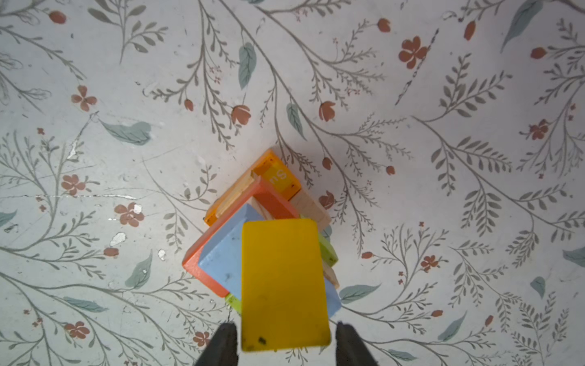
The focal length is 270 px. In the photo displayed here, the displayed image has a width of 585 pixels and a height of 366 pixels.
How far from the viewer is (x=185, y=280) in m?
0.192

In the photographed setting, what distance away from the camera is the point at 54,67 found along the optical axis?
0.147m

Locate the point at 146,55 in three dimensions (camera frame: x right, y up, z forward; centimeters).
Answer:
(-8.2, 6.7, 15.1)

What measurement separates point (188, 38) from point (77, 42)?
5.9 centimetres

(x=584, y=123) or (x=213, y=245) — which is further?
(x=584, y=123)

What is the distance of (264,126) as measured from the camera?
0.557 ft

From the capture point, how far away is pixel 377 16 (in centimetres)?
16.0

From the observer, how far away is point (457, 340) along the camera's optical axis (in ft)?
0.785

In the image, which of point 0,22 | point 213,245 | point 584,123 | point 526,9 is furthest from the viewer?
point 584,123

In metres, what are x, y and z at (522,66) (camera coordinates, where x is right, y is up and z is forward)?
(0.148, 0.070, 0.179)

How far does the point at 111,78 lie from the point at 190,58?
0.046 meters

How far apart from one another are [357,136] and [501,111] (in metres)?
0.099

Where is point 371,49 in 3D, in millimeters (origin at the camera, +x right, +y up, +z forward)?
(47, 74, 165)

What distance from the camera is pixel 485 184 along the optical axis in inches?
7.86

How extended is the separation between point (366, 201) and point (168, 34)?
0.511ft

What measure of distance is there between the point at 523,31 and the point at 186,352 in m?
0.311

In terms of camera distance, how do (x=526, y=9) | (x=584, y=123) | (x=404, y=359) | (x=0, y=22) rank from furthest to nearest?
(x=404, y=359)
(x=584, y=123)
(x=526, y=9)
(x=0, y=22)

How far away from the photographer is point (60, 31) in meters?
0.143

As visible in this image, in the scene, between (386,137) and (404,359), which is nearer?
(386,137)

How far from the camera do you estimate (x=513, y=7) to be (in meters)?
0.168

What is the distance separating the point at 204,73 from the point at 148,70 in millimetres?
31

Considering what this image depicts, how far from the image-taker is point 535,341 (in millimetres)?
251
